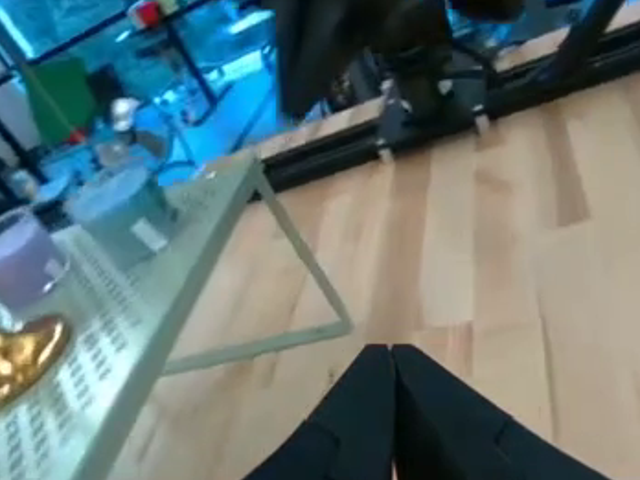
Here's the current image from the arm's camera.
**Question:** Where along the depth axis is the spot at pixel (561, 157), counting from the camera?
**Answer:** 0.531 m.

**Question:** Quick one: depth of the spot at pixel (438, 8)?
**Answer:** 0.605 m.

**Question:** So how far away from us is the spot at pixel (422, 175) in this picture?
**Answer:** 0.628 m.

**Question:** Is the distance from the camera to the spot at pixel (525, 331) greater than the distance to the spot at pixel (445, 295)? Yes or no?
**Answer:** No.

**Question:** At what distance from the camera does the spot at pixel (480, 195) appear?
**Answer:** 0.540 m.

